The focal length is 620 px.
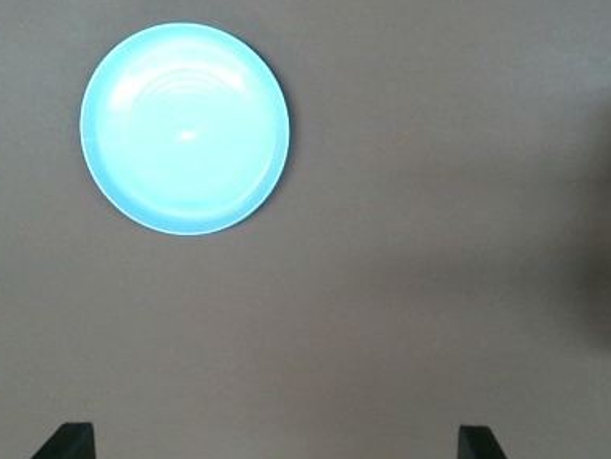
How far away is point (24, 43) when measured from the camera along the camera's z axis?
553mm

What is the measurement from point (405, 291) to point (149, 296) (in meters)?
0.245

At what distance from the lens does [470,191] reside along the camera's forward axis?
565 millimetres

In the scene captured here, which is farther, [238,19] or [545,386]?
[545,386]

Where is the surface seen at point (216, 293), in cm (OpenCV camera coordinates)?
(-8.5, 6.1, 59.0)

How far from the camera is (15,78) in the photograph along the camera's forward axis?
0.559 meters

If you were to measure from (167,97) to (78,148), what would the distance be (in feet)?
0.320

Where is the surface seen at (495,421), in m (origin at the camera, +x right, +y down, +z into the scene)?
(0.189, 0.191, 0.607)

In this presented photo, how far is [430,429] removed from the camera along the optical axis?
0.610m

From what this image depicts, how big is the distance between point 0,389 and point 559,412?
556mm

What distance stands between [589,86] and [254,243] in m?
0.336

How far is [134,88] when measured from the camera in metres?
0.552

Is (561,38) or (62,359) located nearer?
(561,38)

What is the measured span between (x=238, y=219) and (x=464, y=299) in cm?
22.6

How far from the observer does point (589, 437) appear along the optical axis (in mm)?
607

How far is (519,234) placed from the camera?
0.571 m

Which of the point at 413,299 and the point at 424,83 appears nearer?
the point at 424,83

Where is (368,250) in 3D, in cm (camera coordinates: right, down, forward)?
(6.0, 1.9, 57.8)

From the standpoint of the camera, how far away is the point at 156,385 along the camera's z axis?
0.609 meters

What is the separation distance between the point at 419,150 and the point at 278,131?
130mm

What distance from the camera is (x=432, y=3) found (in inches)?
21.09
